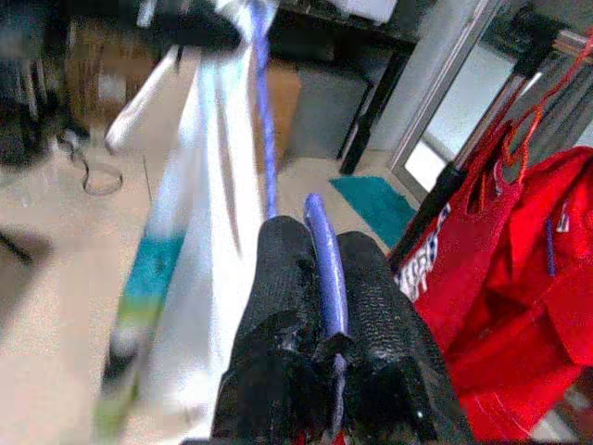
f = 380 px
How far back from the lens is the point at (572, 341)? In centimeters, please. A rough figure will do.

26 centimeters

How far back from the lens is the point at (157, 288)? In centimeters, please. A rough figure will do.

30 centimeters

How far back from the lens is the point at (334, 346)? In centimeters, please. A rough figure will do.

6 centimeters

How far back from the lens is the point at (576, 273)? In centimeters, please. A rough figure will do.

28 centimeters

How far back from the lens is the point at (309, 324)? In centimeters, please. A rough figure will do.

6 centimeters

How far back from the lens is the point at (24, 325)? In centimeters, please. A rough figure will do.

90 centimeters

